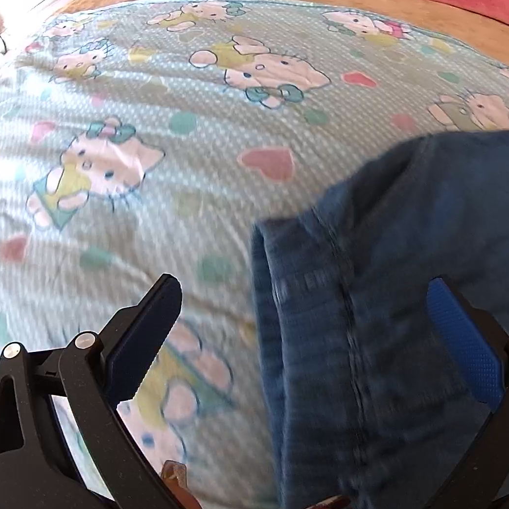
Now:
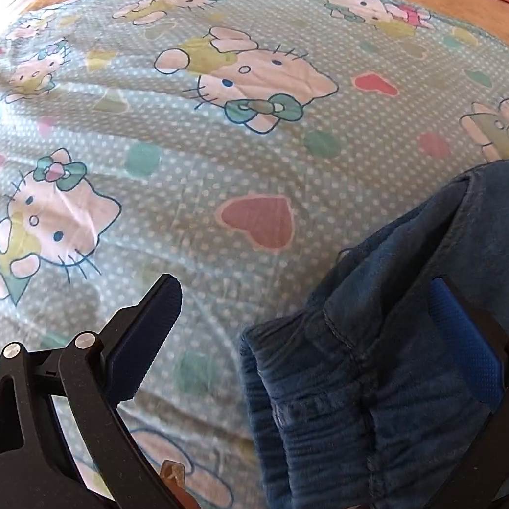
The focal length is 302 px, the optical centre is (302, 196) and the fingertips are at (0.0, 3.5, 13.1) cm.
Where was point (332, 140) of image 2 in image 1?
[324, 115]
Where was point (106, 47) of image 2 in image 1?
[145, 46]
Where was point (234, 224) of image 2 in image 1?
[250, 165]
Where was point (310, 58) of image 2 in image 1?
[310, 61]
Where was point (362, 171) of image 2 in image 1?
[346, 135]
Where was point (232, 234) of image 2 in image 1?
[249, 171]
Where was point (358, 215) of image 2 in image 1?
[342, 164]
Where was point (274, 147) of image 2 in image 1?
[281, 118]
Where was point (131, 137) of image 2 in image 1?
[174, 108]
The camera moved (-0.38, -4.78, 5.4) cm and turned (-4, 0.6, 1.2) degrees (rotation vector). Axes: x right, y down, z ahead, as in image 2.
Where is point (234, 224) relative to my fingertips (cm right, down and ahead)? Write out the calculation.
In image 1: (250, 165)
Lens distortion: small
Without the rotation = (250, 165) rotated by (4, -0.6, -1.2) degrees = (245, 145)
Shift in y = 145 - 224 = -79 px
Pixels from centre = 145 - 196 = -51 px
Depth = (focal length * move down - pixels from centre * move ahead) / shift = (302 * (-4.78) - (-51) * 5.4) / (-79) = (-1443.56 - (-275.4)) / (-79) = -1168.16 / (-79) = 14.8 cm
Right of the camera = (x - centre x) * depth / focal length = (234 - 302) * 14.8 / 302 = -3.3 cm
Down from the camera = (y - centre y) * depth / focal length = (224 - 196) * 14.8 / 302 = 1.4 cm
From the fingertips = (right, down, depth) - fingertips = (-3.3, 1.4, 14.8) - (0.0, 3.5, 13.1) = (-3.3, -2.1, 1.7) cm
Is that point where the fingertips would close? no
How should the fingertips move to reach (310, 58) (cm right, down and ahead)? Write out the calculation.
In image 1: (310, 61)
Lens distortion: too large to triangulate
Depth: about 20.8 cm
Right of the camera: about 0.6 cm
Down from the camera: about -10.2 cm
From the fingertips = (right, down, depth) - fingertips = (0.6, -10.2, 20.8) - (0.0, 3.5, 13.1) = (0.6, -13.7, 7.7) cm
Is that point where the fingertips would close? no
